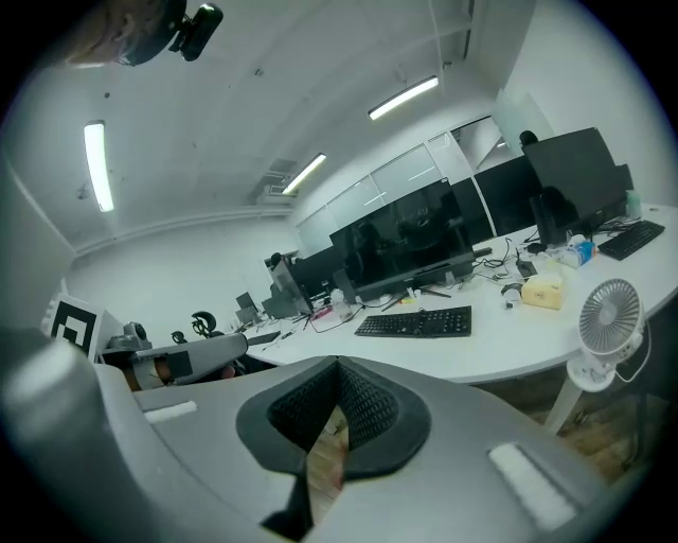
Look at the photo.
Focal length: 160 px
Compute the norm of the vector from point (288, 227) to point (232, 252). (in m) 1.79 metres.
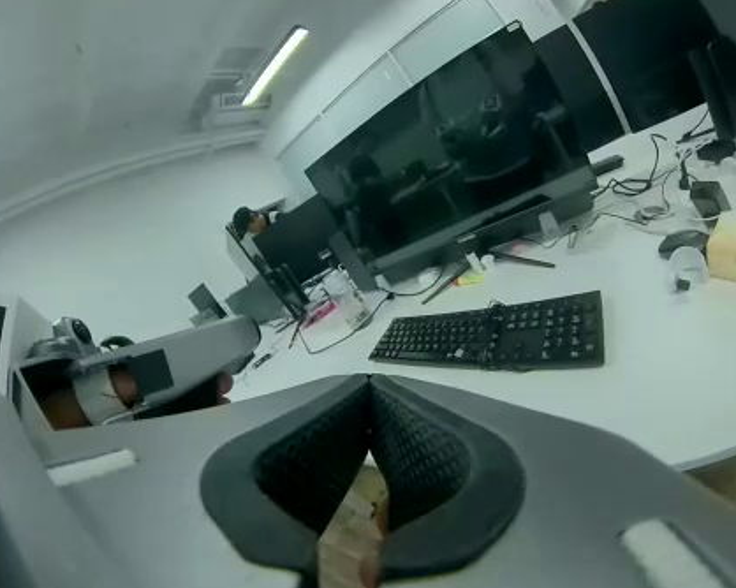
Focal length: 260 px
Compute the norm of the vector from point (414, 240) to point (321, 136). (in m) 3.31 metres.
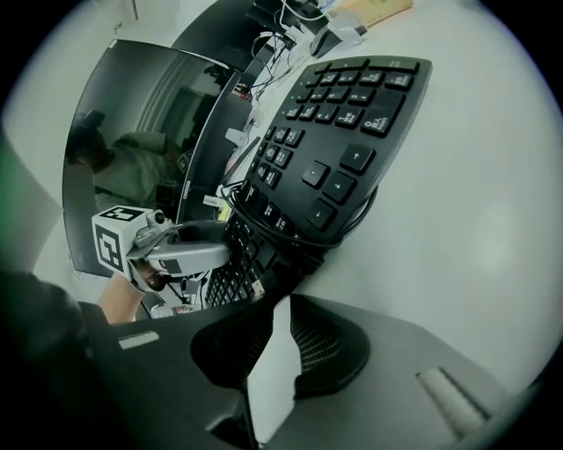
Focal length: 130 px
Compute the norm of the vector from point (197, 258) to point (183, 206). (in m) 0.24 metres.
